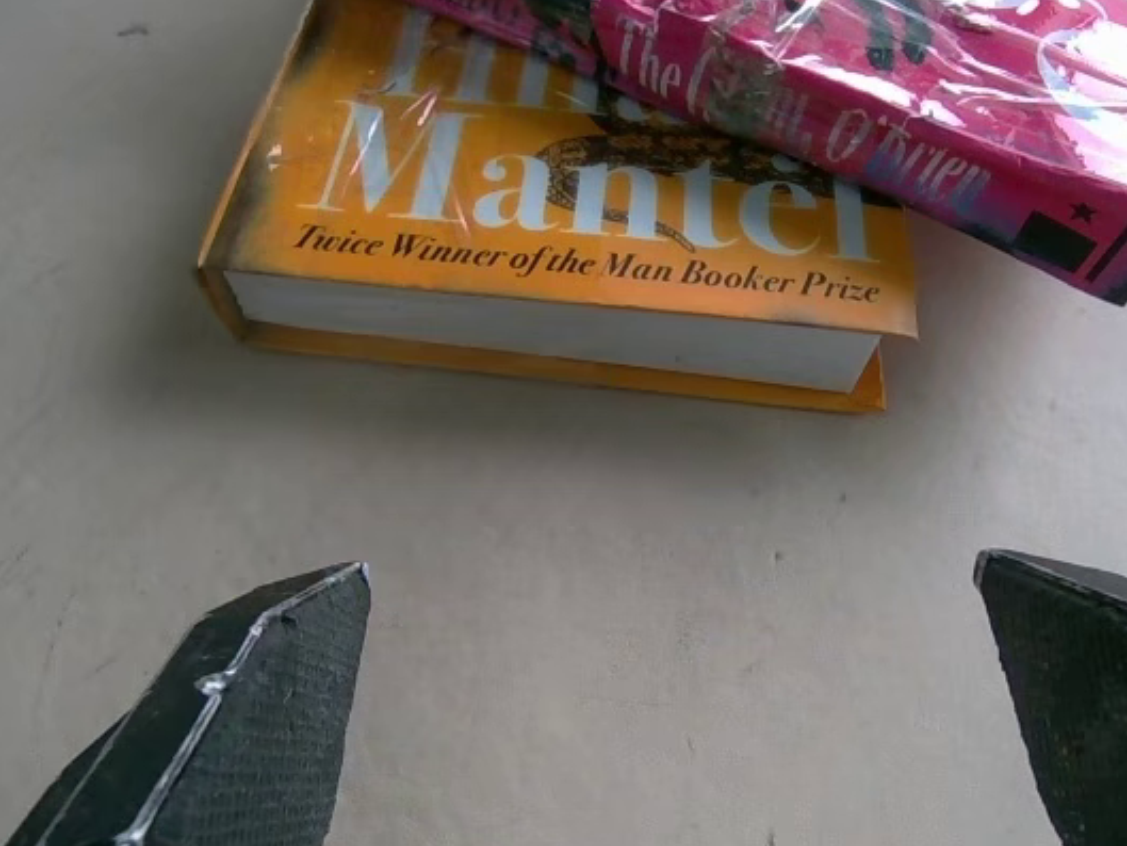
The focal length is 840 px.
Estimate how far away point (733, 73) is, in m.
0.180
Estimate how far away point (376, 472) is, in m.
0.168
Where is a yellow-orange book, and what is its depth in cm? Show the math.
Location: (444, 199)
Opposite edges: (248, 141), (883, 394)
Size in the image = sqrt((883 - 248)**2 + (394 - 141)**2) = 684 px
Physical size ~ 15.2 cm
Depth = focal length * physical size / size in the image = 840 * 15.2 / 684 = 18.7 cm
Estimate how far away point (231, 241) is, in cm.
17.1
